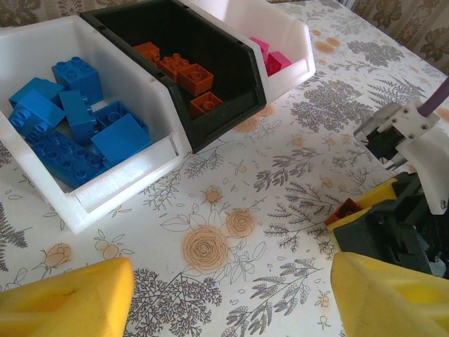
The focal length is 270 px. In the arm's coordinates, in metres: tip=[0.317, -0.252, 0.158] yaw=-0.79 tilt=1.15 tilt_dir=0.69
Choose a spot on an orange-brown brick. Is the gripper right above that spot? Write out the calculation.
Orange-brown brick: pixel (346, 208)
Where the gripper would land: (194, 335)
Offset right in the picture ~ 0.142 m
Offset up in the picture ~ 0.110 m
Picture right, in the arm's axes = (cos(yaw), sin(yaw)) = (cos(-0.79), sin(-0.79)) = (0.704, -0.710)
Picture up, in the arm's axes = (-sin(yaw), cos(yaw)) = (0.710, 0.704)
Move = offset right * picture right + offset up * picture up = 0.142 * (0.704, -0.710) + 0.110 * (0.710, 0.704) = (0.178, -0.023) m
New position = tip + move = (0.317, -0.252) + (0.178, -0.023) = (0.495, -0.275) m
Length of the move = sqrt(0.178**2 + (-0.023)**2) = 0.179 m
Lined up (within 0.02 m)? 0.179 >= 0.02, so no
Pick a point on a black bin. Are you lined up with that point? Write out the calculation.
Black bin: pixel (231, 105)
Where the gripper would land: (194, 335)
Offset right in the picture ~ 0.021 m
Offset up in the picture ~ 0.207 m
Picture right, in the arm's axes = (cos(yaw), sin(yaw)) = (cos(-0.79), sin(-0.79)) = (0.704, -0.710)
Picture up, in the arm's axes = (-sin(yaw), cos(yaw)) = (0.710, 0.704)
Move = offset right * picture right + offset up * picture up = 0.021 * (0.704, -0.710) + 0.207 * (0.710, 0.704) = (0.162, 0.131) m
New position = tip + move = (0.317, -0.252) + (0.162, 0.131) = (0.479, -0.121) m
Length of the move = sqrt(0.162**2 + 0.131**2) = 0.208 m
Lined up (within 0.02 m)? 0.208 >= 0.02, so no
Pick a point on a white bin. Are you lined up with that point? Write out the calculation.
White bin: pixel (294, 42)
Where the gripper would land: (194, 335)
Offset right in the picture ~ 0.108 m
Offset up in the picture ~ 0.348 m
Picture right, in the arm's axes = (cos(yaw), sin(yaw)) = (cos(-0.79), sin(-0.79)) = (0.704, -0.710)
Picture up, in the arm's axes = (-sin(yaw), cos(yaw)) = (0.710, 0.704)
Move = offset right * picture right + offset up * picture up = 0.108 * (0.704, -0.710) + 0.348 * (0.710, 0.704) = (0.323, 0.168) m
New position = tip + move = (0.317, -0.252) + (0.323, 0.168) = (0.640, -0.084) m
Length of the move = sqrt(0.323**2 + 0.168**2) = 0.364 m
Lined up (within 0.02 m)? 0.364 >= 0.02, so no
